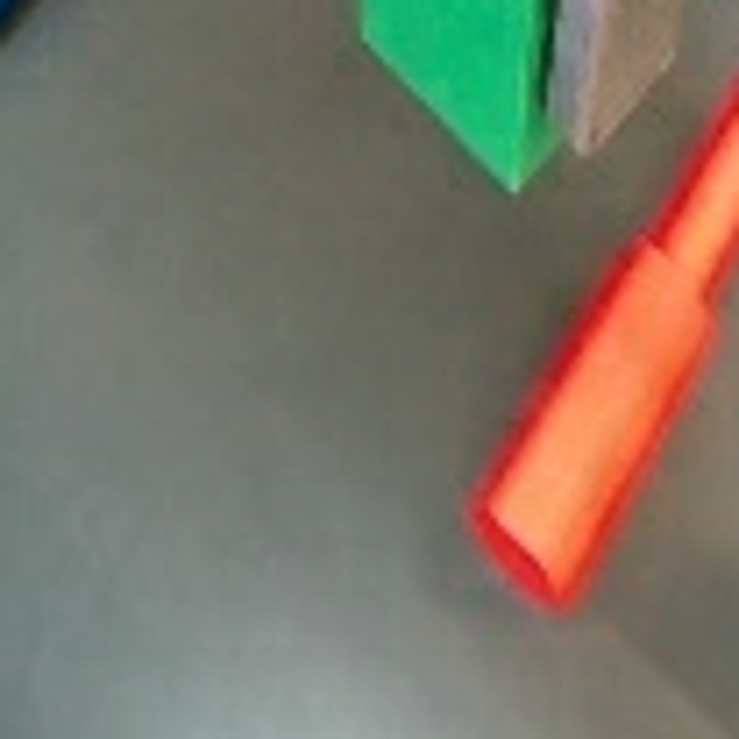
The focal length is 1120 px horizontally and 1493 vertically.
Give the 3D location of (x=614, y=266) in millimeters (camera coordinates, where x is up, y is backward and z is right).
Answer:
(16, -228, 51)

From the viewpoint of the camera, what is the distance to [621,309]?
0.722 feet

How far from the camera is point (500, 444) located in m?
0.235

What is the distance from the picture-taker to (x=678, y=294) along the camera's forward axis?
8.67 inches

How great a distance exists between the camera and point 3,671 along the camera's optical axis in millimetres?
231

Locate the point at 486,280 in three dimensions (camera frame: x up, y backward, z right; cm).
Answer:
(1.5, -24.8, 2.6)

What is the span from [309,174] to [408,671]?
0.091 metres

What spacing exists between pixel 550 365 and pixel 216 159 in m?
0.088

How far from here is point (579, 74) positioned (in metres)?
0.136

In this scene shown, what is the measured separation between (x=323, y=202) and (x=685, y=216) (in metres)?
0.083

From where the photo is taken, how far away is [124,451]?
24.4 centimetres

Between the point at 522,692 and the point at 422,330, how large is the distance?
2.44 inches

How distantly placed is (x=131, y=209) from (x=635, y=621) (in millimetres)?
134

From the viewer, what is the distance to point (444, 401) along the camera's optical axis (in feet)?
0.787

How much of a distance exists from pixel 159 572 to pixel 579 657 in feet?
0.280

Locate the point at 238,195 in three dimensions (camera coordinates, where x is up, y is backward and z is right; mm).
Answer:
(31, -263, -31)

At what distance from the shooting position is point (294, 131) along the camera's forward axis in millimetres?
267

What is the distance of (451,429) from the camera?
238 mm
